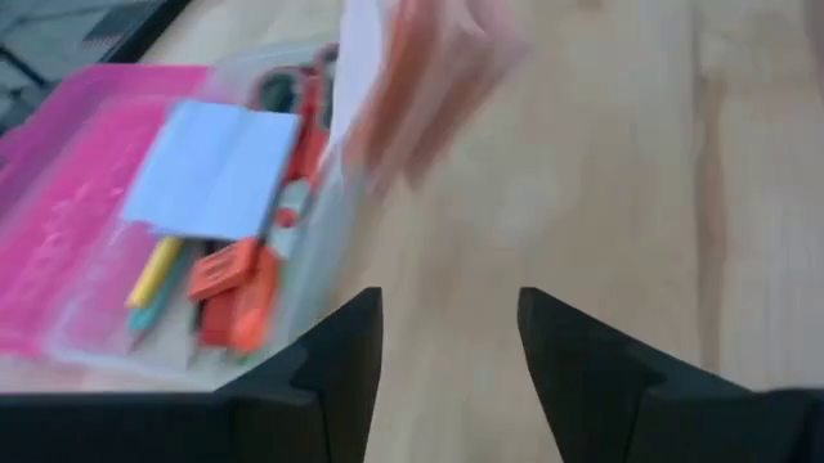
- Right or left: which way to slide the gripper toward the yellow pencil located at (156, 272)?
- left
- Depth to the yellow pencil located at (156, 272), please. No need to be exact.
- 9 inches
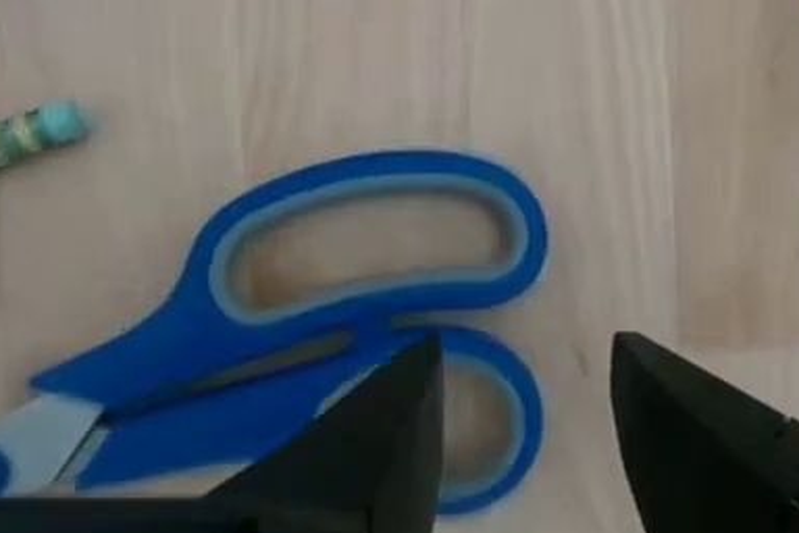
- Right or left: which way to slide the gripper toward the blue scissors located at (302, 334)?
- left
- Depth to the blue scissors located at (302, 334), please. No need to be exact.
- 5 inches
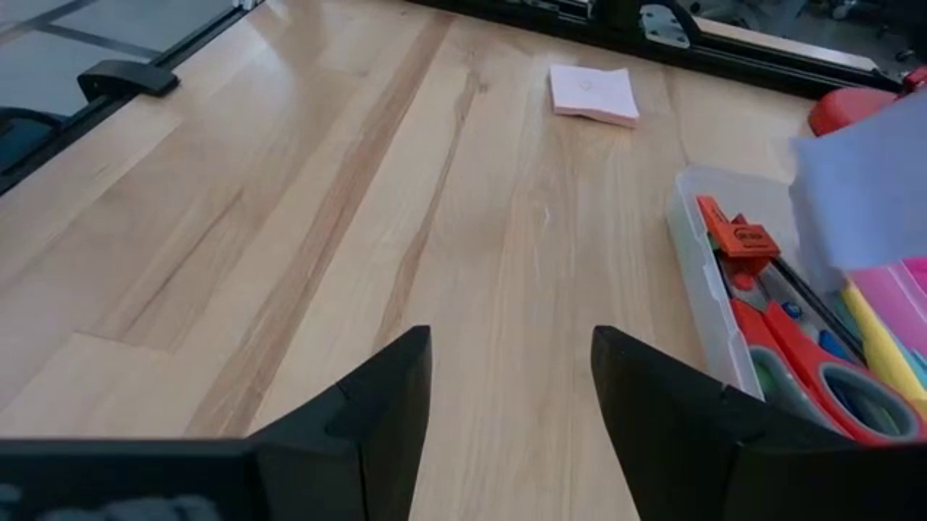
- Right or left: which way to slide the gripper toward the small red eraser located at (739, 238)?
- right
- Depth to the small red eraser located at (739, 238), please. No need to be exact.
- 11 inches
